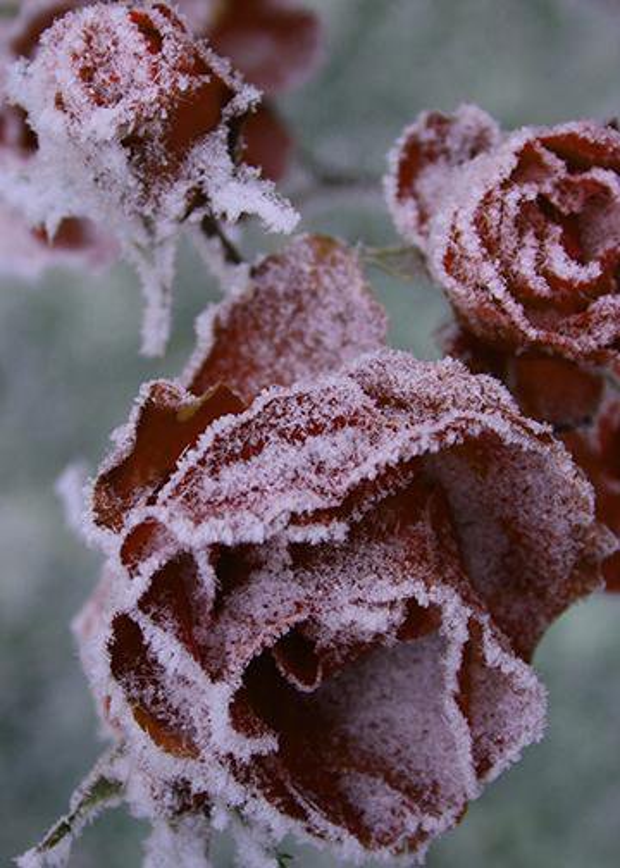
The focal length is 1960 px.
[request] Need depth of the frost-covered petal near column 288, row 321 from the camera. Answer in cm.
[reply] Approximately 22.8 cm
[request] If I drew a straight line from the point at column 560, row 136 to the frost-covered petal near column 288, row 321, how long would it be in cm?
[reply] Approximately 3.9 cm
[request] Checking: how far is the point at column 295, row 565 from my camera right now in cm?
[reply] Approximately 19.6 cm
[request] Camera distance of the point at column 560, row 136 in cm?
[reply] Approximately 21.0 cm
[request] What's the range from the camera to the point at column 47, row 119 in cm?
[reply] Approximately 20.3 cm
